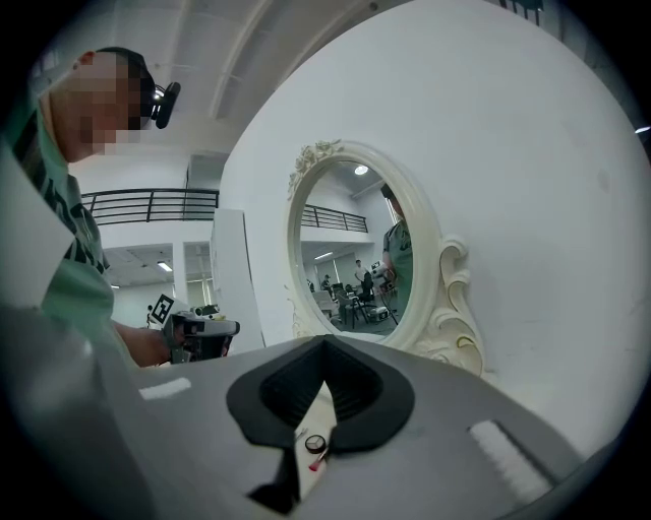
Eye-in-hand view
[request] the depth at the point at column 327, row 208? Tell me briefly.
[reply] 488 millimeters from the camera.
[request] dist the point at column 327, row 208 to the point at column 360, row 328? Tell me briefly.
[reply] Around 384 millimeters, point to point.
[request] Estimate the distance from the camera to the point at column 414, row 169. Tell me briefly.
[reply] Looks like 271 millimeters.
